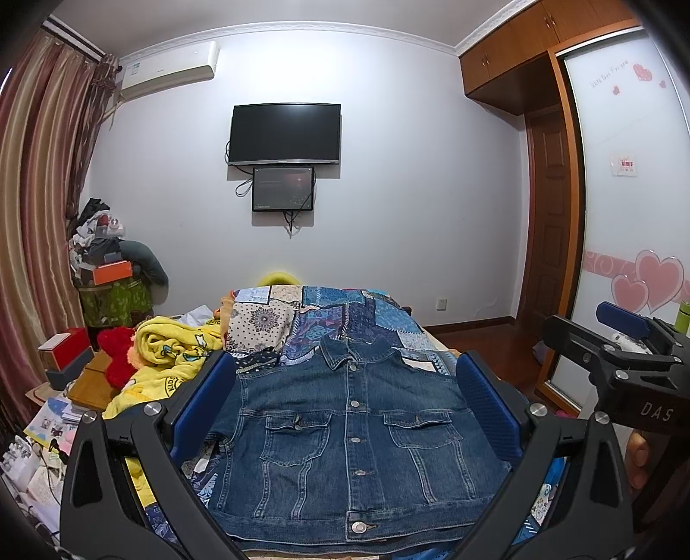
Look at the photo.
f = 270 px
Q: What's the distance from my viewpoint to the spot at pixel (406, 64)? Round it.
A: 1.6 meters
Q: please estimate depth for the spot at pixel (342, 58)
Round it.
A: 1.5 meters
Q: Looking at this photo, is the spot at pixel (416, 278) or the spot at pixel (384, 485) farther from where the picture was taken?
A: the spot at pixel (416, 278)
Q: Which is the far one, the spot at pixel (458, 317) or the spot at pixel (258, 433)?
A: the spot at pixel (458, 317)
